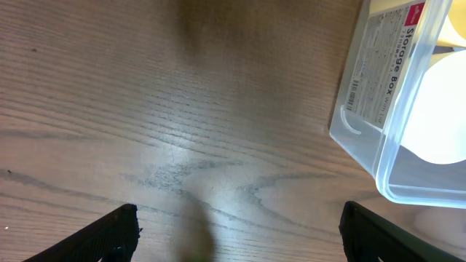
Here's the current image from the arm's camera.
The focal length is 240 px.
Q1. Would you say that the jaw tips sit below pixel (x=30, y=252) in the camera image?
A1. No.

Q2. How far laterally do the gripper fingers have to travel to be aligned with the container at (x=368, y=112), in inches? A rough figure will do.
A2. Right: 4 in.

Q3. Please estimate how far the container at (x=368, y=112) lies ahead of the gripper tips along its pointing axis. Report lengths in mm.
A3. 93 mm.

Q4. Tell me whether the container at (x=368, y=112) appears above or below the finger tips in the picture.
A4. Above.

